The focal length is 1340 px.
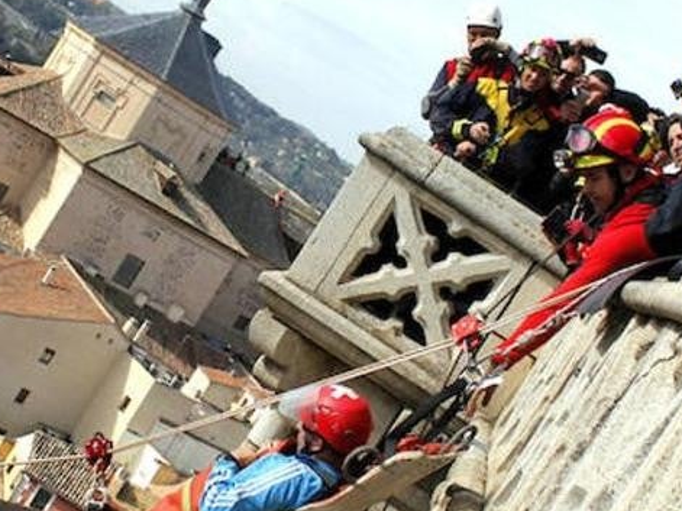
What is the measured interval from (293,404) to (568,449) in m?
1.71

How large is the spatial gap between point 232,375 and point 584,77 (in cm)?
3758

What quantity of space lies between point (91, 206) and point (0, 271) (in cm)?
703

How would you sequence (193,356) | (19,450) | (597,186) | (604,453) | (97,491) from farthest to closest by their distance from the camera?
(193,356)
(19,450)
(597,186)
(97,491)
(604,453)

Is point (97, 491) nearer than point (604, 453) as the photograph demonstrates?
No

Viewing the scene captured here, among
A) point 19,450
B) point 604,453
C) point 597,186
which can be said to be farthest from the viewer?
point 19,450

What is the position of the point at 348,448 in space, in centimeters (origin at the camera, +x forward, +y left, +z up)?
(630, -3, -89)

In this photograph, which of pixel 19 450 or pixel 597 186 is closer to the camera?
pixel 597 186

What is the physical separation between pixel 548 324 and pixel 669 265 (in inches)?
38.7

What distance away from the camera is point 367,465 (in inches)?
258

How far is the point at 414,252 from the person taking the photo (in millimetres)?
7185

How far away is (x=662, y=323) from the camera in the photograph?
4964mm

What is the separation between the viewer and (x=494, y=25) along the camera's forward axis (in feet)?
33.3

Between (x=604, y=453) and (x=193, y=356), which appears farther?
(x=193, y=356)

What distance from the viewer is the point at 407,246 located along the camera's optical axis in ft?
23.6

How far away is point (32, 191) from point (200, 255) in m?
6.91

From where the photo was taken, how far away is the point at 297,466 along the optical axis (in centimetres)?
608

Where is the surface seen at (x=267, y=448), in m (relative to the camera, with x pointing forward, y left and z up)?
(6.45, 0.36, -0.91)

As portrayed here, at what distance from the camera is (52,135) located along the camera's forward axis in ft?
163

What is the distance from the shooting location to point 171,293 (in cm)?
5183

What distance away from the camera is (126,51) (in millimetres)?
54095

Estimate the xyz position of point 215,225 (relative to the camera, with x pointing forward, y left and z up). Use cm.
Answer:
(5271, 497, 120)

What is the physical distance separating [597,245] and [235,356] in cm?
4723
